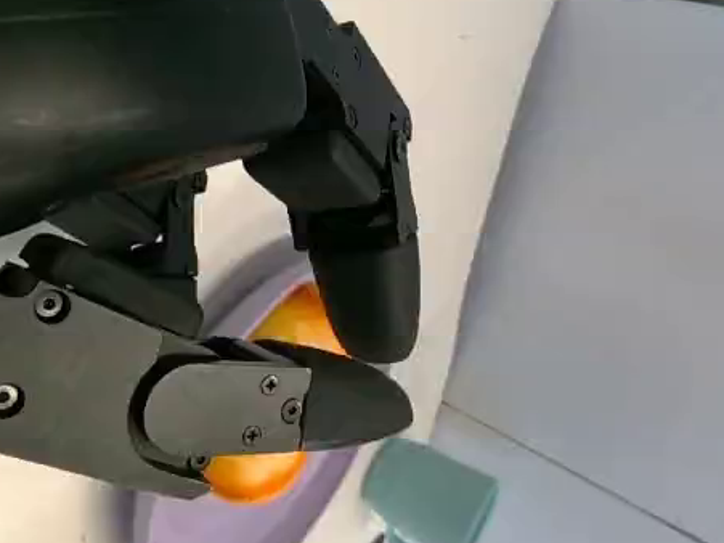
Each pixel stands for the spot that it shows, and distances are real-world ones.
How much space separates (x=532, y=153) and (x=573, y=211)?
5.9 centimetres

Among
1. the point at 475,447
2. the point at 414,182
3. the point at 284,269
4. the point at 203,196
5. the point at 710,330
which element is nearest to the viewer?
the point at 203,196

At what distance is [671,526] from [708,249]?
0.24m

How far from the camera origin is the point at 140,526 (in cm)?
23.0

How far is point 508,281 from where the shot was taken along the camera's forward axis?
1.894 ft

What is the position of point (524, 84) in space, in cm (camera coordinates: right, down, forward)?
(13.2, -15.4, 53.2)

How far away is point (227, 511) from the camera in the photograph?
333 mm

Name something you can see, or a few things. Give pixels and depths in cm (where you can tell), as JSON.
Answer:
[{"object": "bread", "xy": [275, 463]}, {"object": "mug", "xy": [434, 503], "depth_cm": 49.8}]

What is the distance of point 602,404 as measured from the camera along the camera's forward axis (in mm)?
555

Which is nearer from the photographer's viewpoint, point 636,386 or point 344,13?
point 344,13

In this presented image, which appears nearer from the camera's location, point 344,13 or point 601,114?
point 344,13

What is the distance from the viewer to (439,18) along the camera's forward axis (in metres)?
0.34

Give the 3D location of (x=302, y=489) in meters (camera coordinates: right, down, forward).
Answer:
(-0.037, 0.136, 0.388)

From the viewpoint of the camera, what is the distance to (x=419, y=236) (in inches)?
17.04

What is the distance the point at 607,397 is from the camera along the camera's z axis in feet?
1.81

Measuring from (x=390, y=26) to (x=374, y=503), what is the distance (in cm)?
38.8

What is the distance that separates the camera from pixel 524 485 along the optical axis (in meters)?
0.61

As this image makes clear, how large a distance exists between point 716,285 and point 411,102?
29.6cm
